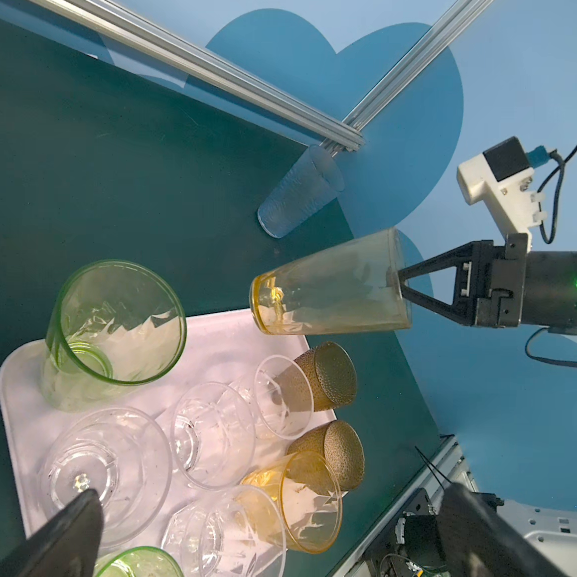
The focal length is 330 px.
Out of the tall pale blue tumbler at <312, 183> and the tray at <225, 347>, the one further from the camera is the tall pale blue tumbler.
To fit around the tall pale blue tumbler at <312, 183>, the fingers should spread 7.4 cm.
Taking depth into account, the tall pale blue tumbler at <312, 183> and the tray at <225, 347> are 26.1 cm apart.
